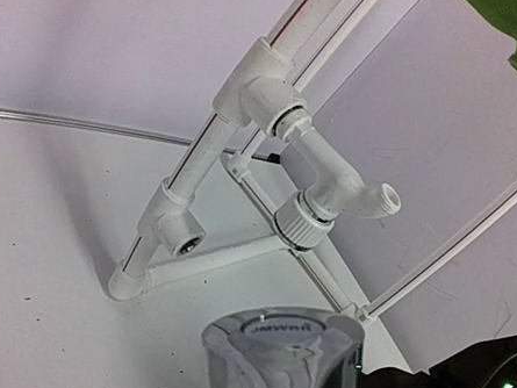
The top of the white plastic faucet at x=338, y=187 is 30.8 centimetres above the work surface.
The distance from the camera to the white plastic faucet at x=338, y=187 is 25.1 centimetres.
